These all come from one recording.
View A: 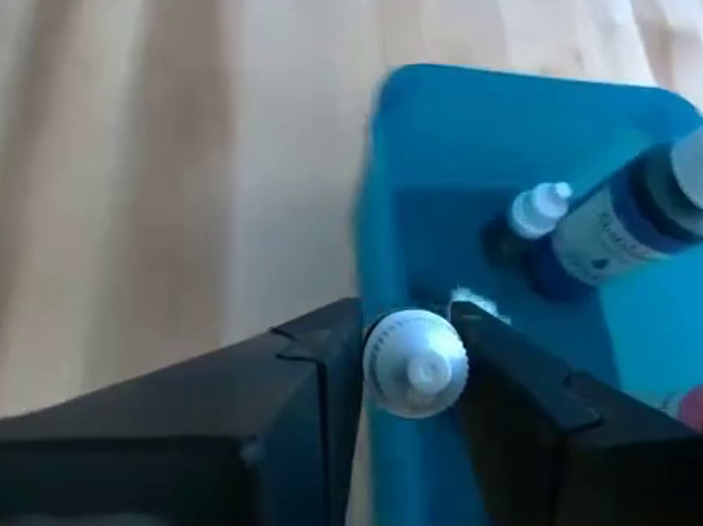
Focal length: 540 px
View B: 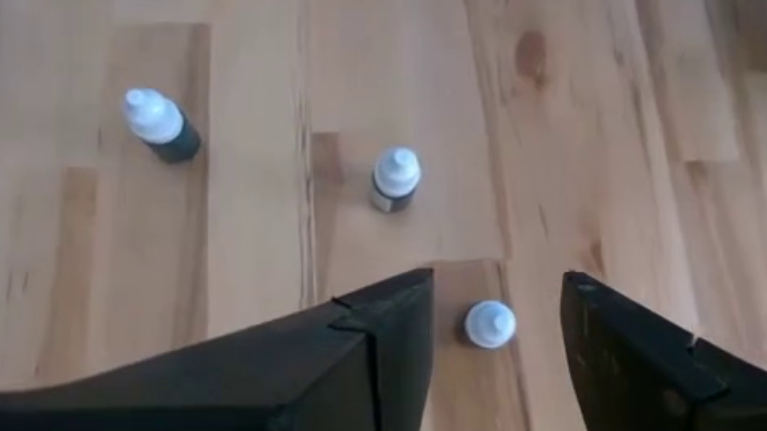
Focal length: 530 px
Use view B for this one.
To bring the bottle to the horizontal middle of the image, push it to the right.
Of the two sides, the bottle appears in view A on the right.
